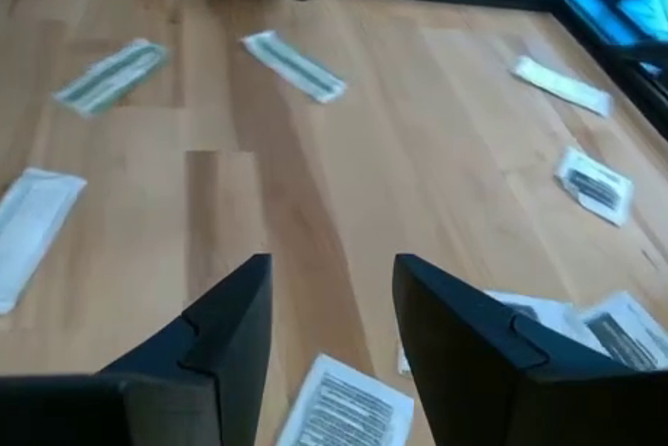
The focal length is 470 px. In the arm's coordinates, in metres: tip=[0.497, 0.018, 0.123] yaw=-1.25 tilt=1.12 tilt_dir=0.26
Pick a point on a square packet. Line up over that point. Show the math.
Square packet: pixel (334, 404)
Going straight down, the gripper lands at: (278, 434)
Gap right in the image ≈ 0.026 m
Gap up in the image ≈ 0.014 m
Image right, in the arm's axes = (cos(yaw), sin(yaw)) = (cos(-1.25), sin(-1.25)) = (0.315, -0.949)
Image up, in the arm's axes = (-sin(yaw), cos(yaw)) = (0.949, 0.315)
Move = gap right · image right + gap up · image up = 0.026 · (0.315, -0.949) + 0.014 · (0.949, 0.315) = (0.021, -0.020) m
Goal = tip + move = (0.497, 0.018) + (0.021, -0.020) = (0.518, -0.002) m
Length of the move = √(0.021² + (-0.020)²) = 0.029 m
Lined up to begin with (within 0.02 m)? 0.029 ≥ 0.02, so no
